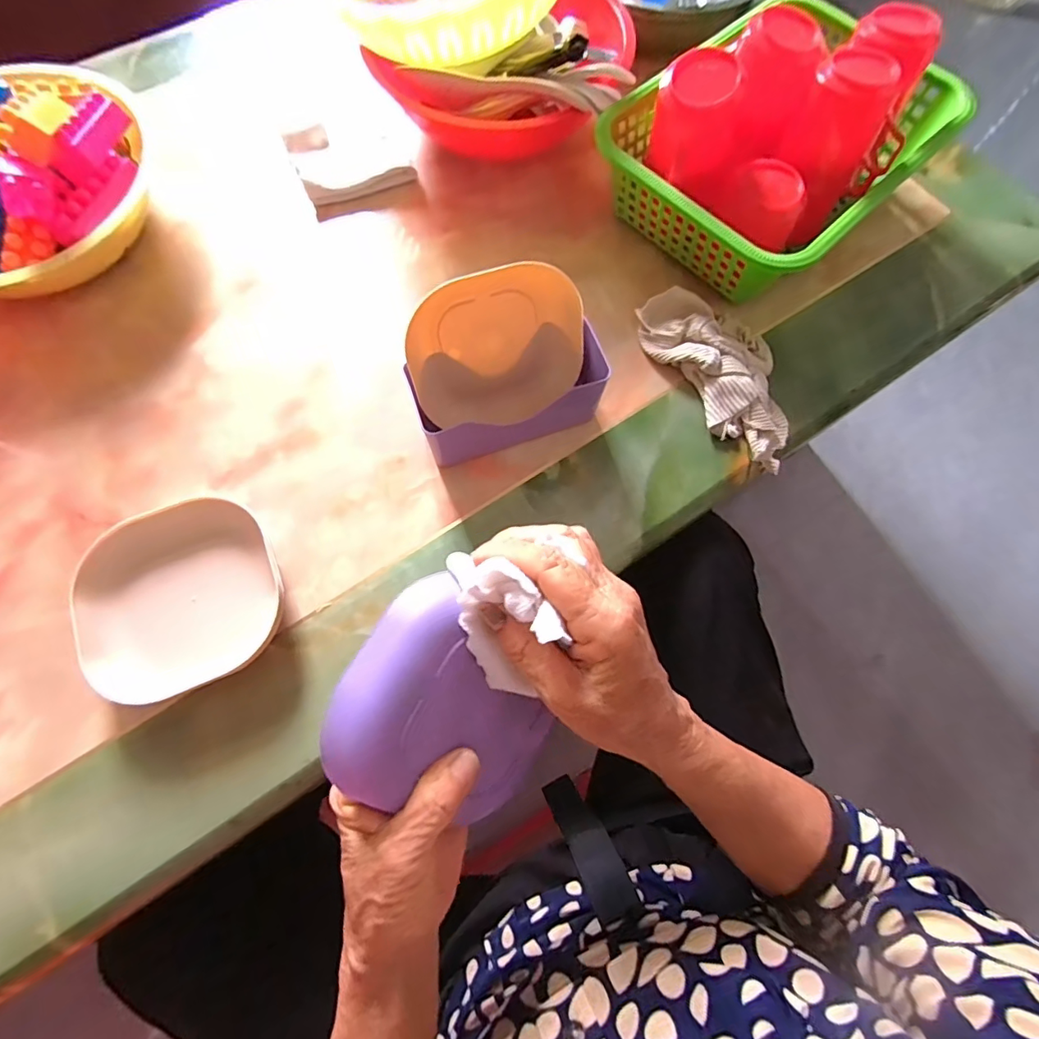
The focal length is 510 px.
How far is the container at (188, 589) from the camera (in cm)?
36.2
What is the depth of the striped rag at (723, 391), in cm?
43.3
